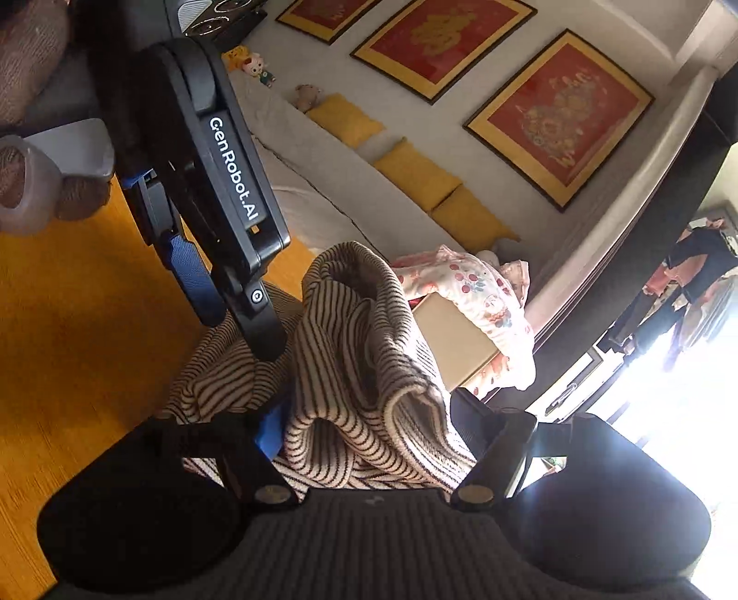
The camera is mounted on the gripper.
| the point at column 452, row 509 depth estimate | 53 millimetres |
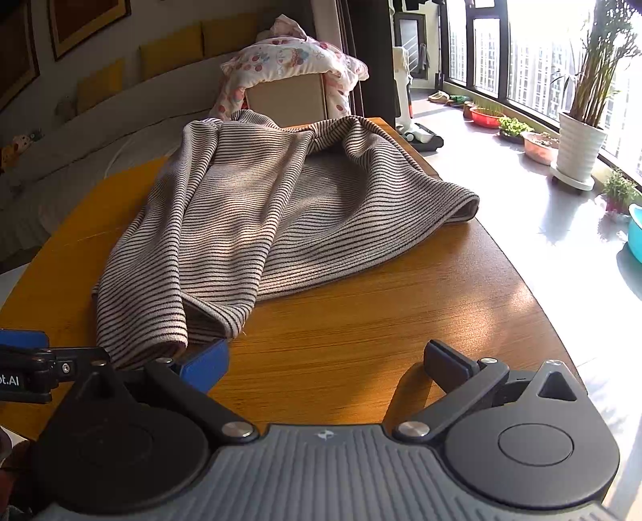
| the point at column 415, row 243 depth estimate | 211 millimetres |
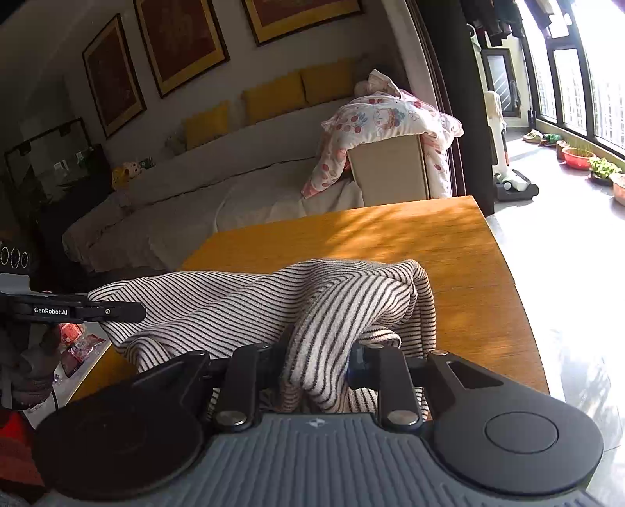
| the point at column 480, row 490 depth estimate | 33 millimetres |
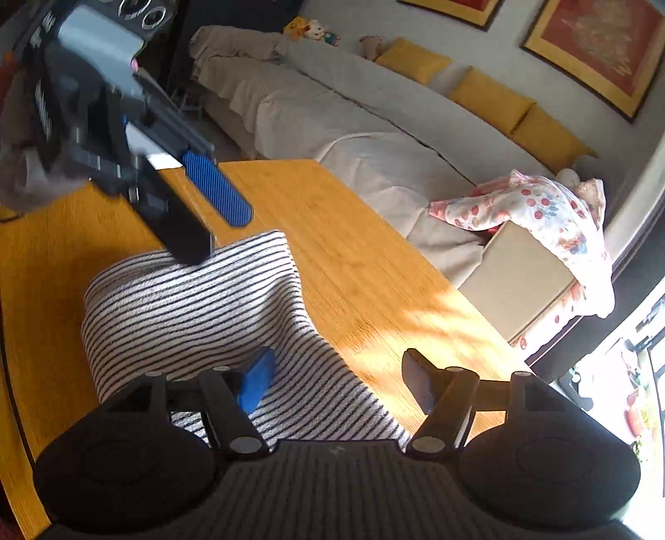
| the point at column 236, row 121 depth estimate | 1466 millimetres |
